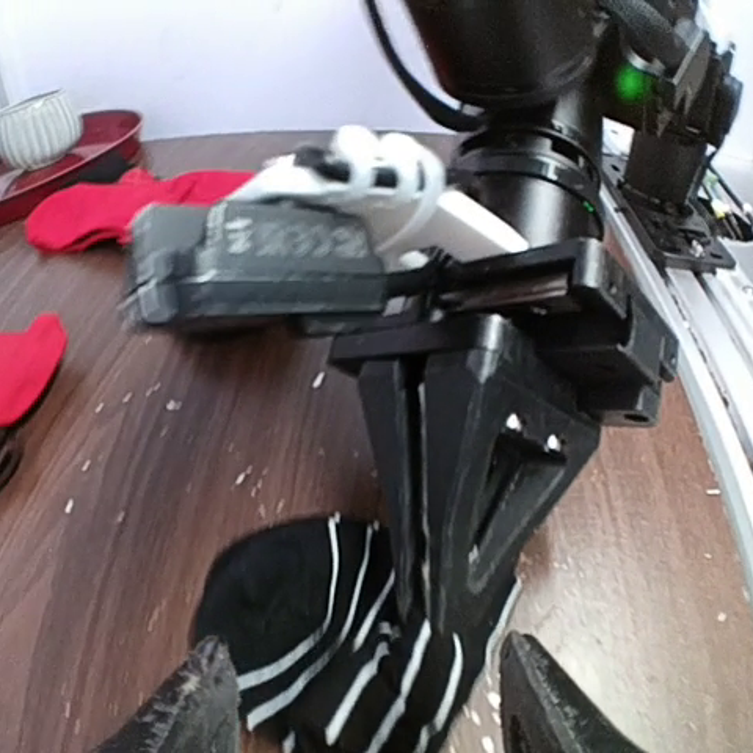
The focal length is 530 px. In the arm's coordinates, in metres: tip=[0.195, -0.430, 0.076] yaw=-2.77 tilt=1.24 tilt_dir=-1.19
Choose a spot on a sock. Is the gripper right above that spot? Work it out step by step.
Sock: at (301, 620)
Spot straight below the gripper: (374, 712)
Error right in the image: about -0.023 m
Error up in the image: about 0.030 m
Image right, in the arm's axes = (cos(yaw), sin(yaw)) = (cos(-2.77), sin(-2.77)) = (-0.932, -0.363)
Image up, in the arm's axes = (-sin(yaw), cos(yaw)) = (0.363, -0.932)
Move = error right * image right + error up * image up = -0.023 * (-0.932, -0.363) + 0.030 * (0.363, -0.932) = (0.032, -0.020) m
New position = tip + move = (0.195, -0.430) + (0.032, -0.020) = (0.227, -0.450) m
Distance to move = sqrt(0.032^2 + (-0.020)^2) = 0.038 m
Lined up (within 0.02 m)? 0.038 >= 0.02, so no
